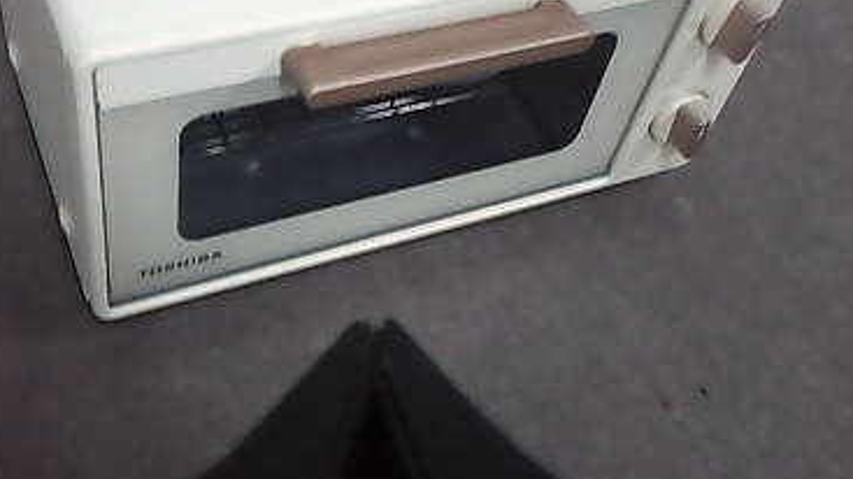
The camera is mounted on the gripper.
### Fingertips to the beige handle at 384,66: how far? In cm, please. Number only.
29.5

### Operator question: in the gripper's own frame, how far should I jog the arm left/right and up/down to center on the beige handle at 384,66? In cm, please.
right 0.5 / down 4.7

